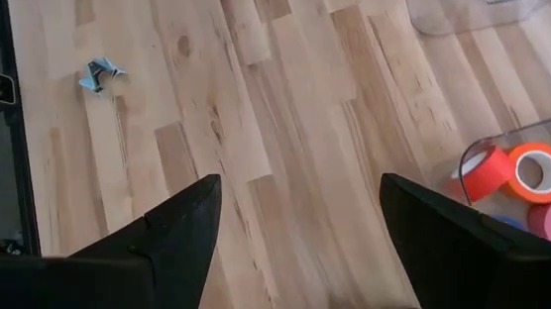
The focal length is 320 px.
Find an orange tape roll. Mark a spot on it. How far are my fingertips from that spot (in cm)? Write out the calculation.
Where the fingertips would meet: at (306, 185), depth ≈ 10.9 cm
Orange tape roll: at (550, 190), depth ≈ 32.0 cm
Ahead = object depth − fingertip depth = 32.0 − 10.9 = 21.1 cm
Right of the fingertips ≈ 26.7 cm
Down from the fingertips ≈ 4.2 cm
Straight-line distance = √(ahead² + right² + down²) = √(21.1² + 26.7² + 4.2²) = 34.3 cm
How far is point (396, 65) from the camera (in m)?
0.394
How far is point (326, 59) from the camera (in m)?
0.407
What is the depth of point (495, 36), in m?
0.385
